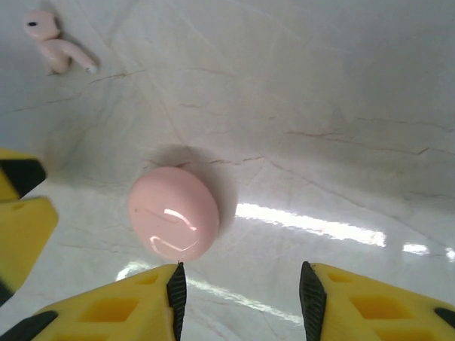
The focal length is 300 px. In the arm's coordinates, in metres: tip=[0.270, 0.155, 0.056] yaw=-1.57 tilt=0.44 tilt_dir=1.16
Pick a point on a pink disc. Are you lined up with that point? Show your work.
Pink disc: pixel (173, 208)
Where the gripper would land: (283, 216)
Gap right in the image ≈ -0.044 m
Gap up in the image ≈ 0.006 m
Image right, in the arm's axes = (cos(yaw), sin(yaw)) = (cos(-1.57), sin(-1.57)) = (0.001, -1.000)
Image up, in the arm's axes = (-sin(yaw), cos(yaw)) = (1.000, 0.001)
Move = gap right * image right + gap up * image up = -0.044 * (0.001, -1.000) + 0.006 * (1.000, 0.001) = (0.006, 0.044) m
Target = tip + move = (0.270, 0.155) + (0.006, 0.044) = (0.276, 0.199) m
Distance to move = sqrt(0.006^2 + 0.044^2) = 0.044 m
Lined up (within 0.02 m)? 0.044 >= 0.02, so no
